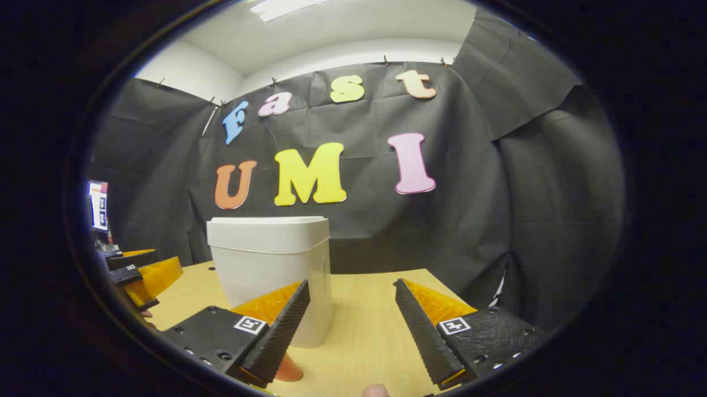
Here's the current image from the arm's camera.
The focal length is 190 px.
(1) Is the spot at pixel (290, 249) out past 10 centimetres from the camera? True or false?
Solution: True.
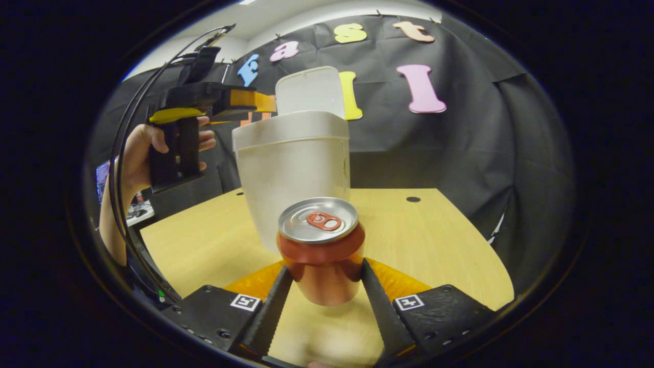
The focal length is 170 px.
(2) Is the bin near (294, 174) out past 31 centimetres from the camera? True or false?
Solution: False.
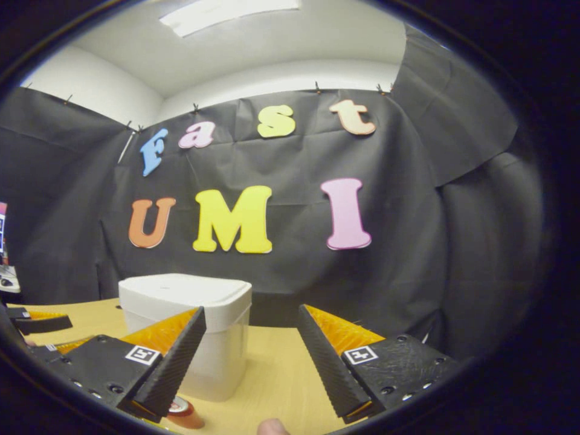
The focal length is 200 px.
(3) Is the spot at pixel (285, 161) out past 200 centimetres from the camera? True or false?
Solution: False.
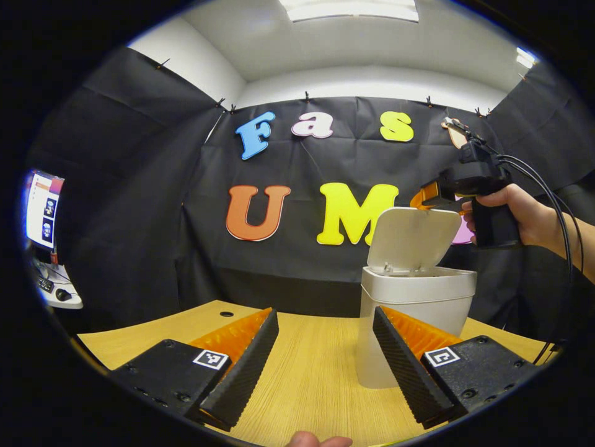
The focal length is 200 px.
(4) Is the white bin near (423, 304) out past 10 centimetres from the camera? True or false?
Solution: True.
